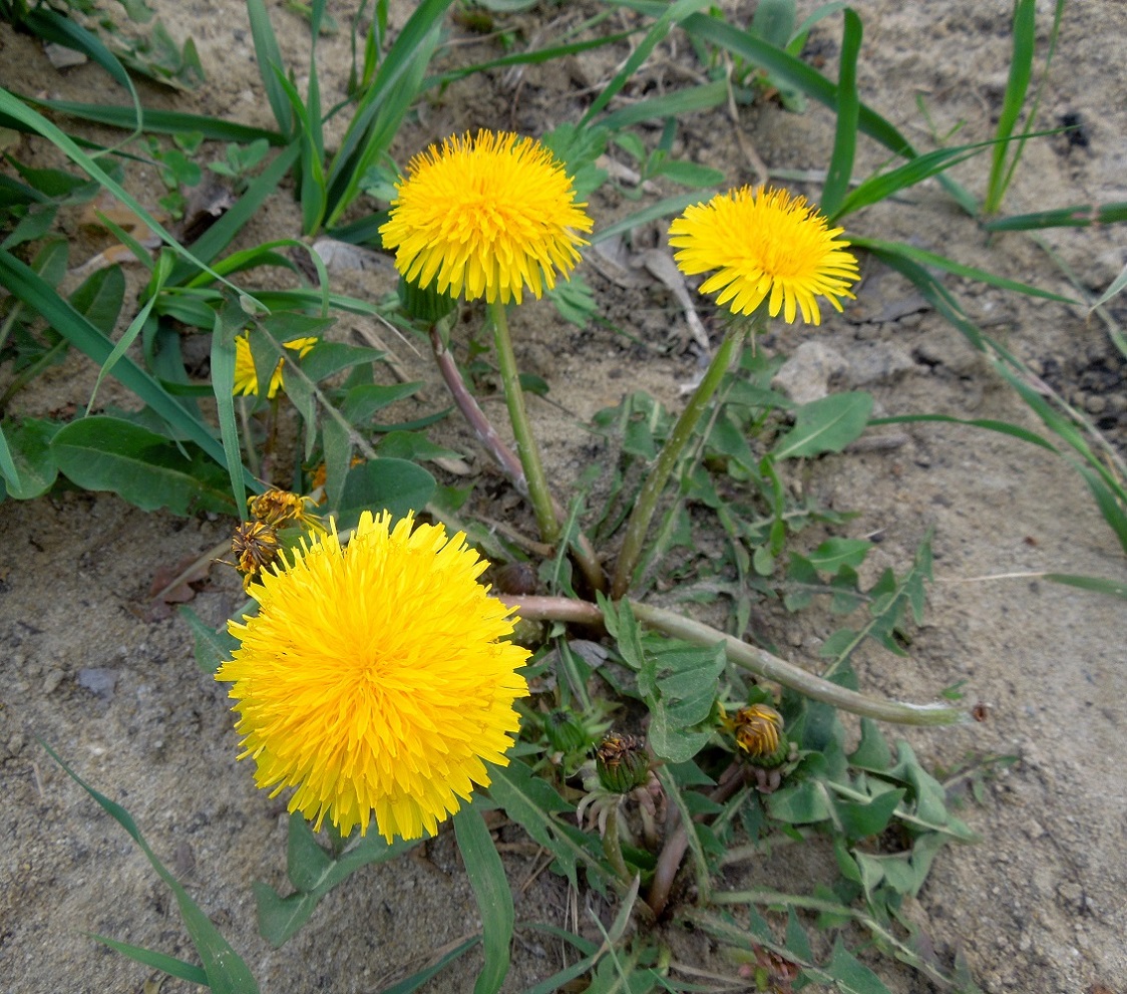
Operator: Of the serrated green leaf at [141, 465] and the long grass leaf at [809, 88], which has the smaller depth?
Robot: The nearer one is the serrated green leaf.
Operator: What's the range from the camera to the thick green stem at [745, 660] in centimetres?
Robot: It's 15cm away.
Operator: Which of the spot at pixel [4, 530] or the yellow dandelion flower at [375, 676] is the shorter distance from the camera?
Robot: Closer: the yellow dandelion flower at [375, 676]
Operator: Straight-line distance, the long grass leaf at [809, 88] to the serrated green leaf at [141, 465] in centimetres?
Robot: approx 15cm
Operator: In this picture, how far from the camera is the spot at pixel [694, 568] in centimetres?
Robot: It's 18cm away.
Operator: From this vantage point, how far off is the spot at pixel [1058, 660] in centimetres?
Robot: I'd estimate 17cm.
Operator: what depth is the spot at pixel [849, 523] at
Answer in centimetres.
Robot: Somewhere near 19cm.
